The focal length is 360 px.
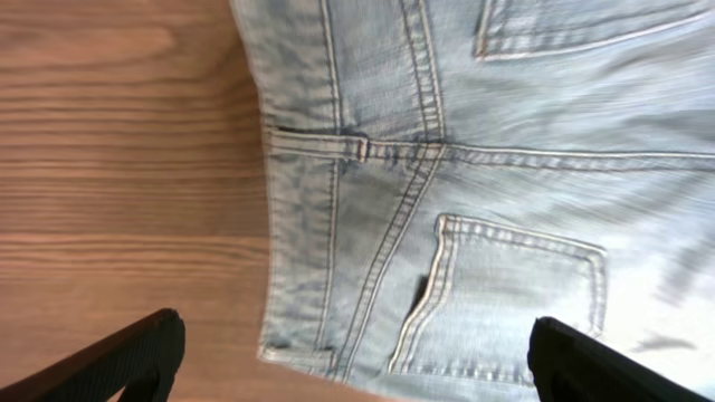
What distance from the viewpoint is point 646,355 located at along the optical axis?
0.261m

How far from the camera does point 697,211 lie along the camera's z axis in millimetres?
212

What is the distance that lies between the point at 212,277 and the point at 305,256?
6.9 cm

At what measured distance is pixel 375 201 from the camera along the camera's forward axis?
0.219 meters

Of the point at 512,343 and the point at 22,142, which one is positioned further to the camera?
the point at 512,343

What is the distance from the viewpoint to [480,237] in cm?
22.6

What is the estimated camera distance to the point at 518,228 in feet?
0.728

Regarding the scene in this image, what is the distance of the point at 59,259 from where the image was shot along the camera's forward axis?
9.82 inches

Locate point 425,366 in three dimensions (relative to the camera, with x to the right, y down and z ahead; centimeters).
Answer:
(5.1, 12.6, 27.6)

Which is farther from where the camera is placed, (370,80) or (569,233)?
(569,233)

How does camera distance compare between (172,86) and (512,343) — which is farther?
(512,343)

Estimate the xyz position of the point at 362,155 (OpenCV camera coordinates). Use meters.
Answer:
(0.002, -0.026, 0.207)

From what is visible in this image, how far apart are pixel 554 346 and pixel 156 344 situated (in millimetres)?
92

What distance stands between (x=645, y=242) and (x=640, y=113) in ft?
0.275

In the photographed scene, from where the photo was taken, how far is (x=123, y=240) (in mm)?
240

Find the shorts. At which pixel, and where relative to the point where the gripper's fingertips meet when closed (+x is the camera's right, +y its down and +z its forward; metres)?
(469, 168), offset (0.064, -0.053, 0.112)

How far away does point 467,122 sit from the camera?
19.6cm

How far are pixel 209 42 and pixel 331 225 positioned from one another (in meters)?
0.121
